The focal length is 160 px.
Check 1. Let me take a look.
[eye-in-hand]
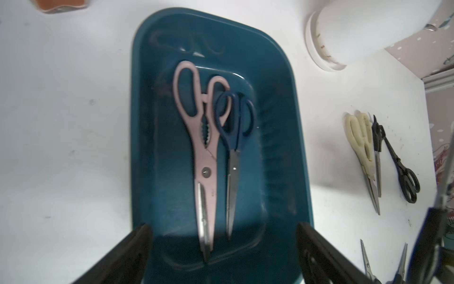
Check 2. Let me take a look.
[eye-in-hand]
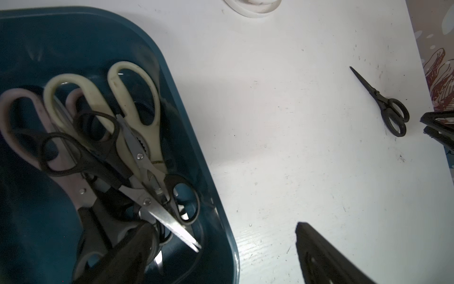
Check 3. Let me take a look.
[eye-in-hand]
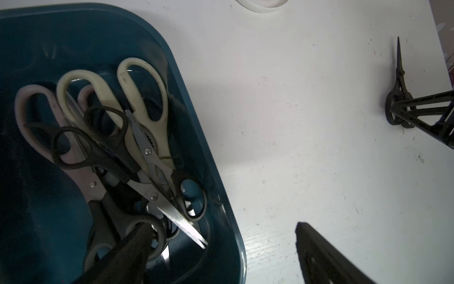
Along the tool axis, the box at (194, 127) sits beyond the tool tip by 5 cm.
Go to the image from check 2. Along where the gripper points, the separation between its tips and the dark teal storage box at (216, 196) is 3 cm.
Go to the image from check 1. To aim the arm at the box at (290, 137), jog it 8 cm to the right and 1 cm up.
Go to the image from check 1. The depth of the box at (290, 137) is 18 cm.
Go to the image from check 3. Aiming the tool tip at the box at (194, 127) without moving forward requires 2 cm to the left and 4 cm up.
